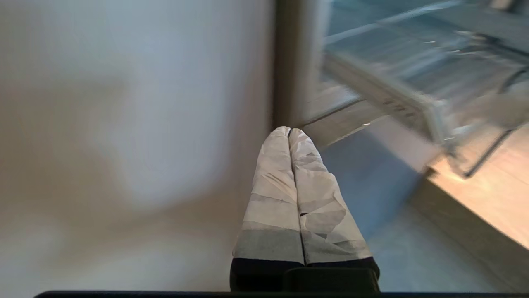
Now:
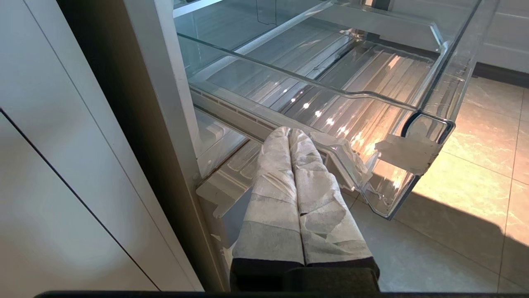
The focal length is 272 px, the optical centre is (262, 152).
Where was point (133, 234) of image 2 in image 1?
[251, 146]
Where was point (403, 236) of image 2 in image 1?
[472, 266]
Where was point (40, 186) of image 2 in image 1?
[224, 81]
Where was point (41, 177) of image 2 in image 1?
[227, 75]
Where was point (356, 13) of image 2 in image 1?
[479, 15]
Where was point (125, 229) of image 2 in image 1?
[248, 138]
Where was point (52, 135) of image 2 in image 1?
[242, 49]
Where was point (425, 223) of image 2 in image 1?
[503, 263]
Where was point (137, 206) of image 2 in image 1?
[261, 124]
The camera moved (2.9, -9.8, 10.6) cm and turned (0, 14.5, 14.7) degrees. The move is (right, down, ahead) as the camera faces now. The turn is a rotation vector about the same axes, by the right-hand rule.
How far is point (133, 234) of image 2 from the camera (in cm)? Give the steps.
Same point in image 1: (251, 146)
Lens distortion: small
Corrected for the turn = (251, 146) rotated by (0, -14.5, -14.7) degrees = (179, 158)
Parallax in y = 158 − 234 = -76 px
Pixels from centre = 158 − 152 = 6 px
Depth = (focal length × move down − pixels from centre × move ahead) / parallax = (272 × (-9.8) − 6 × 10.6) / (-76) = (-2665.6 − 63.6) / (-76) = -2729.2 / (-76) = 35.9 cm
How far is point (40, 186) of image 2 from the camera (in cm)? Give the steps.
Same point in image 1: (224, 81)
Lens distortion: small
Corrected for the turn = (224, 81) rotated by (0, -14.5, -14.7) degrees = (132, 98)
Parallax in x = 132 − 40 = 92 px
Pixels from centre = 132 − 262 = -130 px
Depth = (focal length × move right − pixels from centre × move ahead) / parallax = (272 × 2.9 − (-130) × 10.6) / 92 = (788.8 − (-1378)) / 92 = 2166.8 / 92 = 23.6 cm
